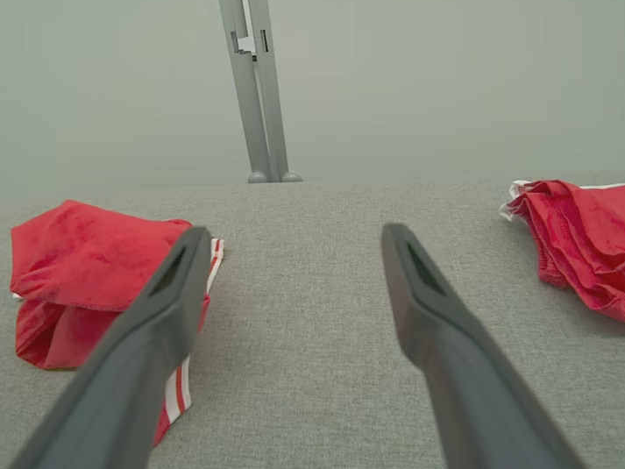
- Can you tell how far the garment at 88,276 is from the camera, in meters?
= 0.252
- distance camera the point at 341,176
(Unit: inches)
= 32.4
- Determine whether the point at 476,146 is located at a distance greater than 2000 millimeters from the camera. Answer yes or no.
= No.
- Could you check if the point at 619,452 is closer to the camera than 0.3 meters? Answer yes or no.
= Yes.
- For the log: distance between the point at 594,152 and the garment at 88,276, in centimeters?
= 81.1
